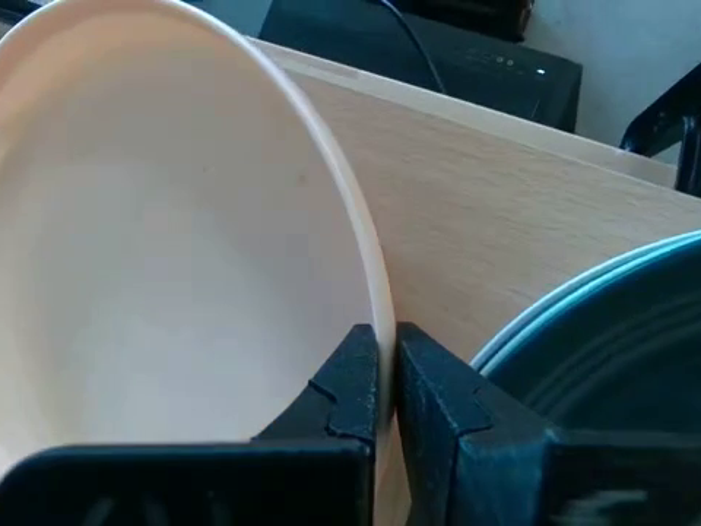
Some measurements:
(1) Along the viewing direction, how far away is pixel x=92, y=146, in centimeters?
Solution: 15.8 centimeters
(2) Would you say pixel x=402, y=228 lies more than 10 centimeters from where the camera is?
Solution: yep
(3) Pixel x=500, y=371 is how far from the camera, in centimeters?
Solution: 11.2 centimeters
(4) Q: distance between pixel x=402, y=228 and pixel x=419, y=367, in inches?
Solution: 3.2 inches
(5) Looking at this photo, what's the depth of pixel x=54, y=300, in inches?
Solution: 6.7 inches
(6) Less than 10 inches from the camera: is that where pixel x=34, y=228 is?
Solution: yep
